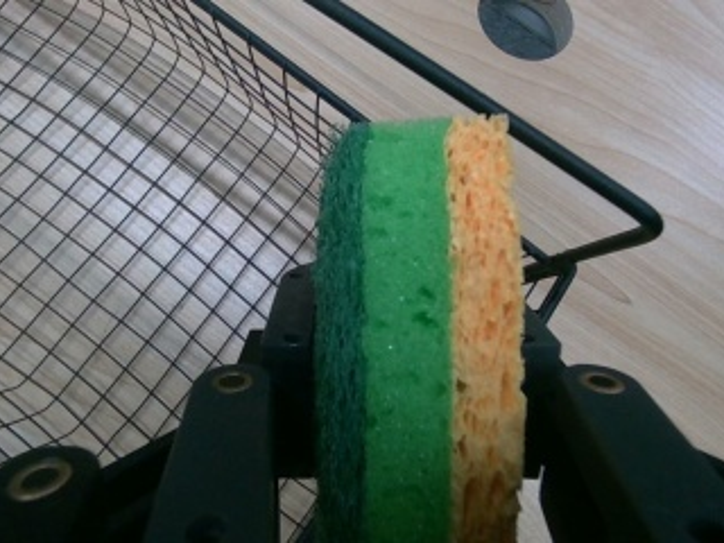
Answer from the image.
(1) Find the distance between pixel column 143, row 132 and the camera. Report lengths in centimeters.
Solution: It's 20.6cm away.
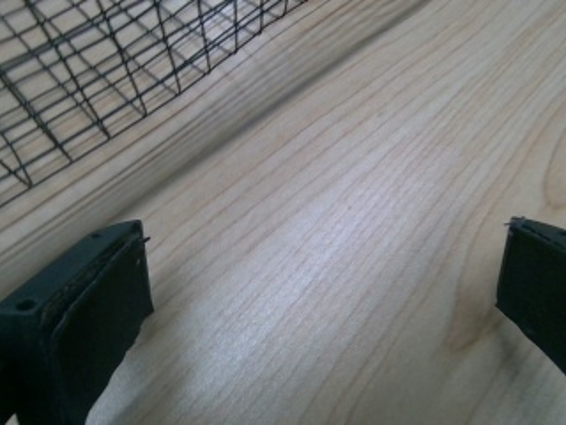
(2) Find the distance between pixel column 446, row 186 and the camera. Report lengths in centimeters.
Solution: It's 12.5cm away.
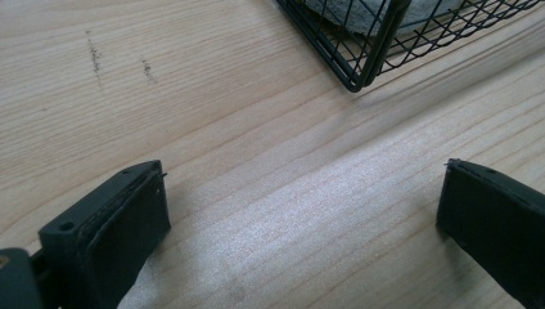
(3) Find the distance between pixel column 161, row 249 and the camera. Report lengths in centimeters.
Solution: It's 9.3cm away.
